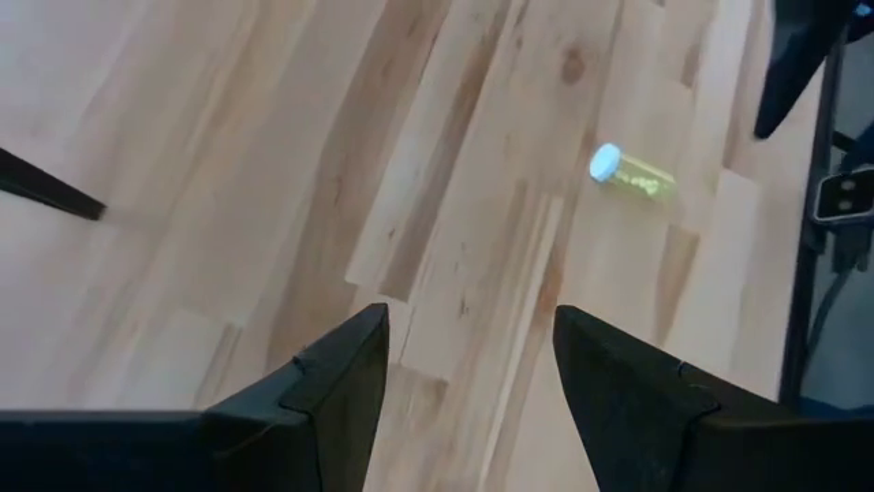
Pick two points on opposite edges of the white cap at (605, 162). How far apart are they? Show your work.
Physical size ≈ 2.7 cm
Edge pixels: (597, 179), (614, 145)
Size in pixels = √((614 - 597)² + (179 - 145)²) = 38 px
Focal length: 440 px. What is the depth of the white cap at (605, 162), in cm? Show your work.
Depth = focal length × physical size / size in pixels = 440 × 2.7 / 38 = 31.3 cm
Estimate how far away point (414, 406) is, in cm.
28.4
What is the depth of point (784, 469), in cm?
4.5
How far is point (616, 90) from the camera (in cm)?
35.9
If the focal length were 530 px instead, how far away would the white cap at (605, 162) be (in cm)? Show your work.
Depth = focal length × physical size / size in pixels = 530 × 2.7 / 38 = 37.7 cm
